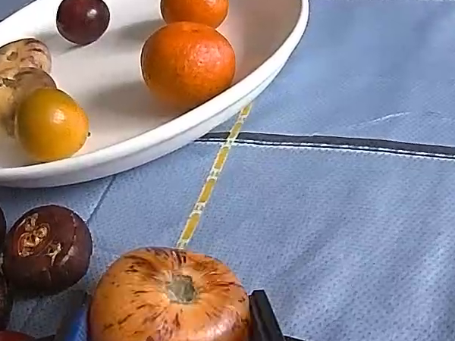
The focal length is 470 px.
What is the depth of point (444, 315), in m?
0.139
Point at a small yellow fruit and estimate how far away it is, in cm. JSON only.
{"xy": [52, 125], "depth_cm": 22.0}
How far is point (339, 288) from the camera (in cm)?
16.1
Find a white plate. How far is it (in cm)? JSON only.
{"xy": [77, 70], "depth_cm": 31.7}
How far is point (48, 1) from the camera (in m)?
0.369
